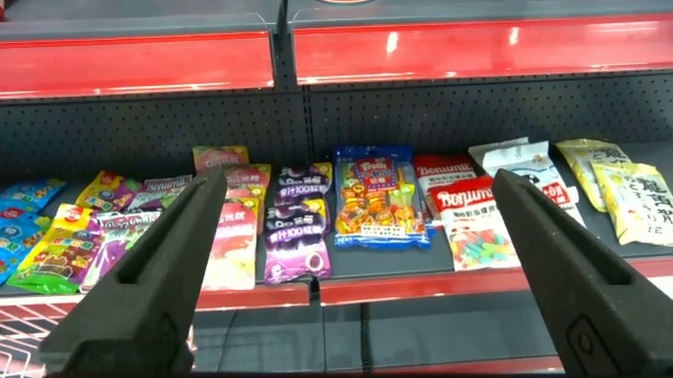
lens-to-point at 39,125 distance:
617 mm
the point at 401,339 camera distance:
877 mm
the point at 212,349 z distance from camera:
835 mm
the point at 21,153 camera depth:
660 mm
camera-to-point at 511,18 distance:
239 mm
